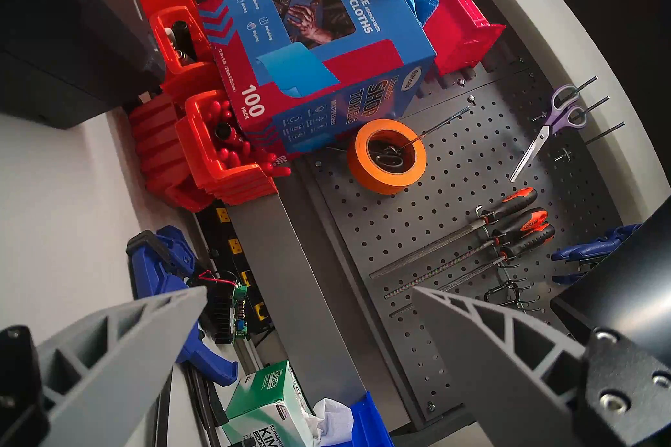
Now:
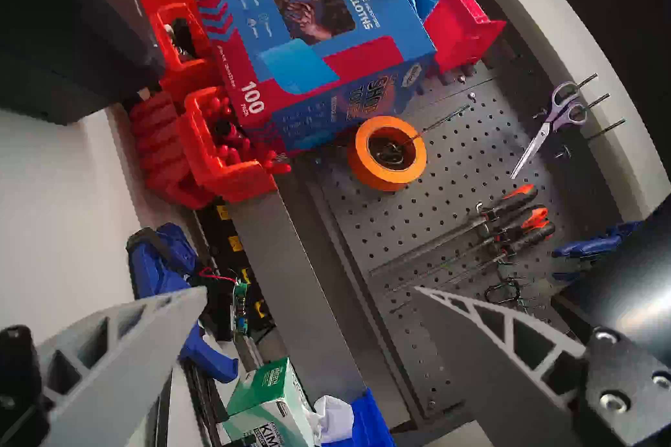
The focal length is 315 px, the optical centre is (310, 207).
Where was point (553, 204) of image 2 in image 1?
[553, 207]
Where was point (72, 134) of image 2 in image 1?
[72, 139]
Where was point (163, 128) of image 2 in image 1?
[163, 131]
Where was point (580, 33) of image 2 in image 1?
[579, 36]
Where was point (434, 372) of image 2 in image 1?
[433, 375]
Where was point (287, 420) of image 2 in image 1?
[287, 423]
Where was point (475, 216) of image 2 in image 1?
[475, 219]
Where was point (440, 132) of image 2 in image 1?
[440, 135]
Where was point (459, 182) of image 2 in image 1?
[459, 185]
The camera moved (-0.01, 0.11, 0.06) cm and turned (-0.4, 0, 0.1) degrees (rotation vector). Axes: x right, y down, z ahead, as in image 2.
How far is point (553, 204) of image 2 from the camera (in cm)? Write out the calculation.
Match in image 1: (553, 207)
Lens distortion: too large to triangulate
Depth by eye: about 49.8 cm
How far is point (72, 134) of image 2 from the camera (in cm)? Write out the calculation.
Match in image 1: (72, 139)
Lens distortion: too large to triangulate
Depth by eye: about 27.5 cm
